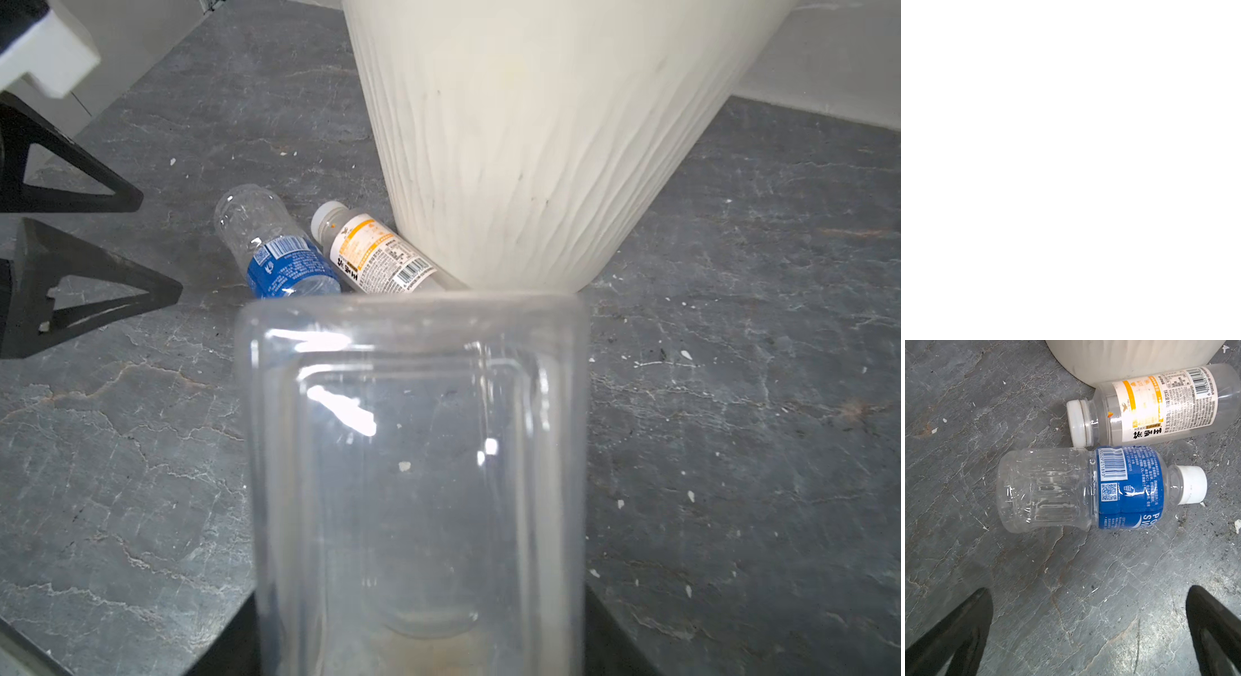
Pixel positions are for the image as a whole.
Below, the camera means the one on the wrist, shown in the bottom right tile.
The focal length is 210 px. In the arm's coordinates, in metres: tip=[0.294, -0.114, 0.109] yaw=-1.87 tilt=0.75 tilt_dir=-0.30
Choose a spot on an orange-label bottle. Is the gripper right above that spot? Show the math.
Orange-label bottle: at (1156, 404)
Spot straight below the gripper: (1088, 575)
Gap right in the picture ≈ 0.055 m
Gap up in the picture ≈ 0.126 m
Picture right, in the arm's axes = (cos(yaw), sin(yaw)) = (cos(-1.87), sin(-1.87)) = (-0.295, -0.956)
Picture up, in the arm's axes = (-sin(yaw), cos(yaw)) = (0.956, -0.295)
Move = gap right * picture right + gap up * picture up = 0.055 * (-0.295, -0.956) + 0.126 * (0.956, -0.295) = (0.104, -0.090) m
Target = tip + move = (0.294, -0.114) + (0.104, -0.090) = (0.398, -0.204) m
Length of the move = sqrt(0.104^2 + (-0.090)^2) = 0.138 m
Lined up (within 0.02 m)? 0.138 >= 0.02, so no
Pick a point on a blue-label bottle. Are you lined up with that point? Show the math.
Blue-label bottle: at (1099, 487)
Spot straight below the gripper: (1088, 575)
Gap right in the picture ≈ 0.008 m
Gap up in the picture ≈ 0.060 m
Picture right, in the arm's axes = (cos(yaw), sin(yaw)) = (cos(-1.87), sin(-1.87)) = (-0.295, -0.956)
Picture up, in the arm's axes = (-sin(yaw), cos(yaw)) = (0.956, -0.295)
Move = gap right * picture right + gap up * picture up = 0.008 * (-0.295, -0.956) + 0.060 * (0.956, -0.295) = (0.055, -0.025) m
Target = tip + move = (0.294, -0.114) + (0.055, -0.025) = (0.349, -0.139) m
Length of the move = sqrt(0.055^2 + (-0.025)^2) = 0.060 m
Lined up (within 0.02 m)? 0.060 >= 0.02, so no
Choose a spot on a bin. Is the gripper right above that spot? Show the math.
Bin: at (1130, 340)
Spot straight below the gripper: (1088, 575)
Gap right in the picture ≈ 0.034 m
Gap up in the picture ≈ 0.167 m
Picture right, in the arm's axes = (cos(yaw), sin(yaw)) = (cos(-1.87), sin(-1.87)) = (-0.295, -0.956)
Picture up, in the arm's axes = (-sin(yaw), cos(yaw)) = (0.956, -0.295)
Move = gap right * picture right + gap up * picture up = 0.034 * (-0.295, -0.956) + 0.167 * (0.956, -0.295) = (0.150, -0.082) m
Target = tip + move = (0.294, -0.114) + (0.150, -0.082) = (0.444, -0.196) m
Length of the move = sqrt(0.150^2 + (-0.082)^2) = 0.171 m
Lined up (within 0.02 m)? 0.171 >= 0.02, so no
